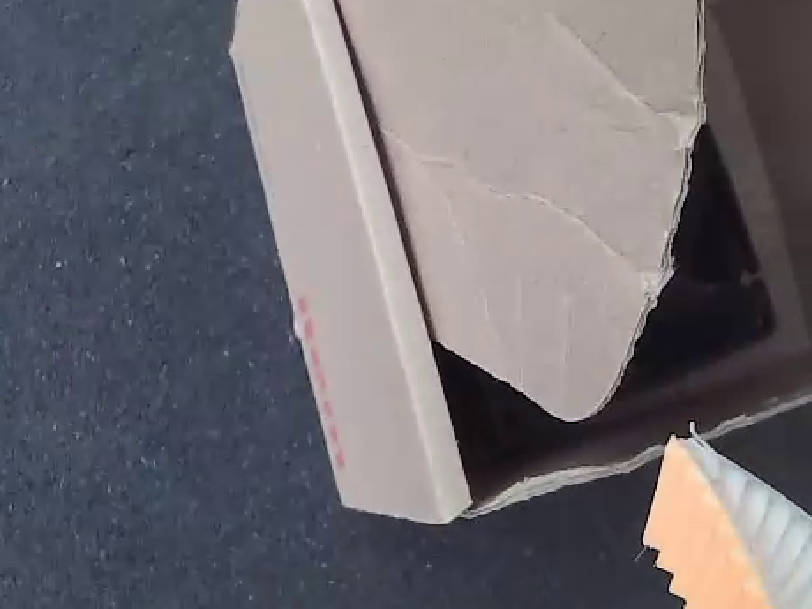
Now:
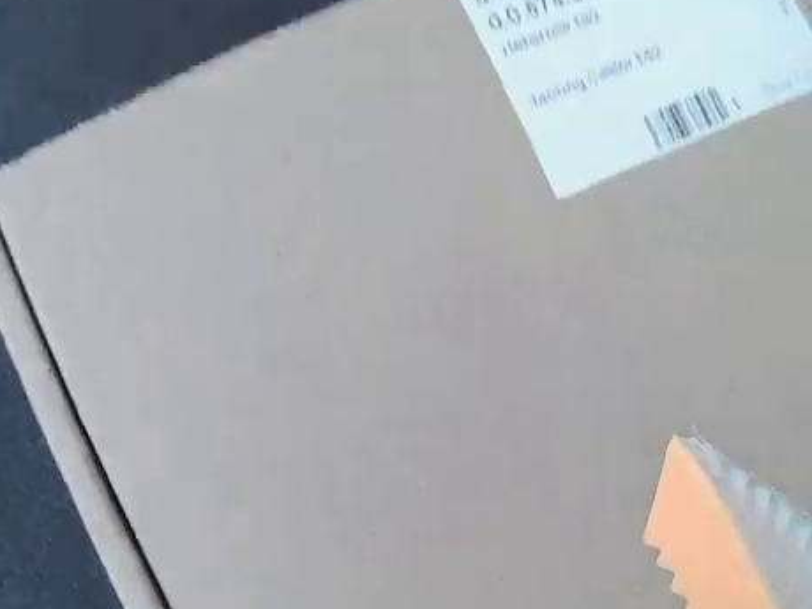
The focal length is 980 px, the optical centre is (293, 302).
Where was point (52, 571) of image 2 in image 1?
[145, 306]
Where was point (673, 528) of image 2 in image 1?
on the gripper
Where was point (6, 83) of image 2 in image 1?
out of view
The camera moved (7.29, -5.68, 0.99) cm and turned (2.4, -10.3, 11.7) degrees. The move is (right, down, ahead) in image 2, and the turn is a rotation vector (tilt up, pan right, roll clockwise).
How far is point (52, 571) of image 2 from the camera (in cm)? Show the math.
In image 1: (145, 306)
Lens distortion: too large to triangulate
Depth ≈ 24.4 cm
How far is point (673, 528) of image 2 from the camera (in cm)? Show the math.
In image 1: it moves with the camera, so can't triangulate
Depth ≈ 11.9 cm
